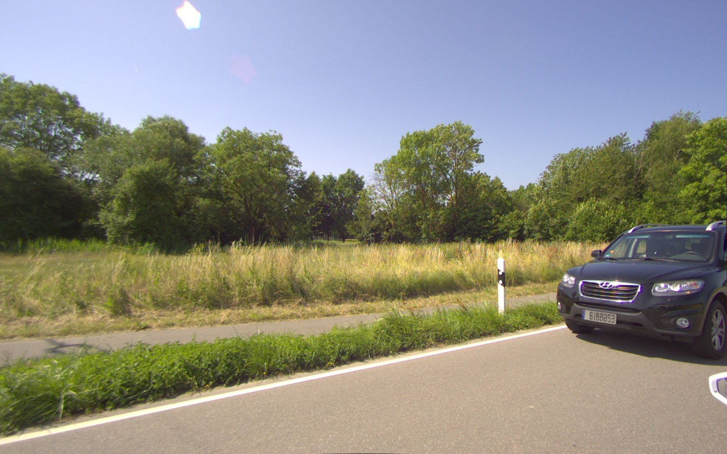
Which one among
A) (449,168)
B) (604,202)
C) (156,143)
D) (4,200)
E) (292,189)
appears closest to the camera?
(4,200)

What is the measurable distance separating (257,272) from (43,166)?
31994mm

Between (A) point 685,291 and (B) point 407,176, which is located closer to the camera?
(A) point 685,291

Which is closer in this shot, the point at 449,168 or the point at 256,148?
the point at 256,148

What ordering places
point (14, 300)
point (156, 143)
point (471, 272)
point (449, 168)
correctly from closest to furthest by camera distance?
1. point (14, 300)
2. point (471, 272)
3. point (156, 143)
4. point (449, 168)

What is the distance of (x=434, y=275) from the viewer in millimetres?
11355

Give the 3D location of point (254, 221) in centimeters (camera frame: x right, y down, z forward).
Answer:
(-1290, -87, 4309)

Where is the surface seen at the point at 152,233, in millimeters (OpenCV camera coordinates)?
(-17435, 327, 30450)

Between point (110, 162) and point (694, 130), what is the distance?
54388 mm

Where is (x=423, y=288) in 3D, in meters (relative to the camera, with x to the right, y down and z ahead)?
(1.69, 1.66, 10.92)

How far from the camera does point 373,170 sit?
50281mm

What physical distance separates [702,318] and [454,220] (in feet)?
144

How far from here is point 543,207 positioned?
44.4m

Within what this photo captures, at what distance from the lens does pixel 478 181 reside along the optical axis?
46544mm

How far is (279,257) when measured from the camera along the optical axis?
973 cm

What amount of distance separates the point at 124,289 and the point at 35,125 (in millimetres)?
38981

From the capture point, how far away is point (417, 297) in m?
10.2

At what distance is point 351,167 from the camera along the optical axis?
79026 millimetres

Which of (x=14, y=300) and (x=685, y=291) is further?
(x=14, y=300)

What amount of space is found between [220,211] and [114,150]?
416 inches

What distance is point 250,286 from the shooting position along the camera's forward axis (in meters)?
9.37

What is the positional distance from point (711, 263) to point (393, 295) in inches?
260

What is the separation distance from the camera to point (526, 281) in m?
12.7
